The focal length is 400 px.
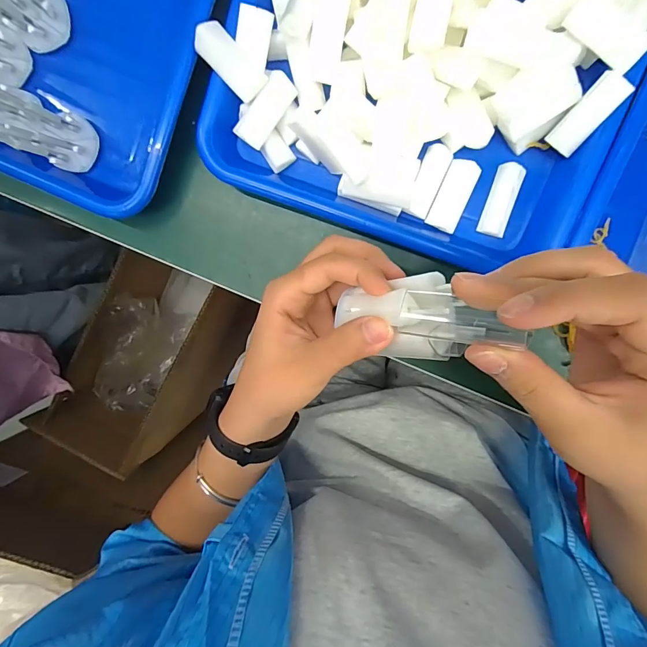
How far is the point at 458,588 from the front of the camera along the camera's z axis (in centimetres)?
22.6

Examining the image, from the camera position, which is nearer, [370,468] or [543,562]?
[543,562]

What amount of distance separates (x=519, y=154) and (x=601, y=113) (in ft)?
0.155

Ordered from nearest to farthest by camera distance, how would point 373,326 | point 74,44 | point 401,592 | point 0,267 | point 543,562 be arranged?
1. point 373,326
2. point 401,592
3. point 543,562
4. point 74,44
5. point 0,267

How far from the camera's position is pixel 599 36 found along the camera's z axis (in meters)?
0.222

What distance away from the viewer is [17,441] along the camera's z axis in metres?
0.697

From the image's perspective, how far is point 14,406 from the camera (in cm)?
57.1

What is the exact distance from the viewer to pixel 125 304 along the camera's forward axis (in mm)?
708

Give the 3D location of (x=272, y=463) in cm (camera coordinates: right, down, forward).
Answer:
(-3.9, 10.6, 30.3)

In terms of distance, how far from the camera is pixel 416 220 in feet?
0.915

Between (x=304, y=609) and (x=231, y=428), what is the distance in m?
0.108

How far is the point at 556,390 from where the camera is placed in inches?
6.28

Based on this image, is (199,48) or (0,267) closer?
(199,48)

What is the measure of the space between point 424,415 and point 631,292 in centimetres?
27.3

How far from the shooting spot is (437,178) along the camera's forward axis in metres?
0.273

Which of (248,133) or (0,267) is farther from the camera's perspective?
(0,267)

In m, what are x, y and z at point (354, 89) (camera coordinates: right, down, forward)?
(0.019, -0.144, 0.244)

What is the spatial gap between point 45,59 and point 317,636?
40.5 centimetres

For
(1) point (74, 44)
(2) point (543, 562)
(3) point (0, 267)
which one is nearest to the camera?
(2) point (543, 562)

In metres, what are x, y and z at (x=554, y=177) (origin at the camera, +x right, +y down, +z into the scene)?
(0.154, -0.098, 0.266)

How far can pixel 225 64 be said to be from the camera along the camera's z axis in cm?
24.8

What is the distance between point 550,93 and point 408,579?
302 millimetres

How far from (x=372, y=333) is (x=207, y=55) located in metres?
0.201
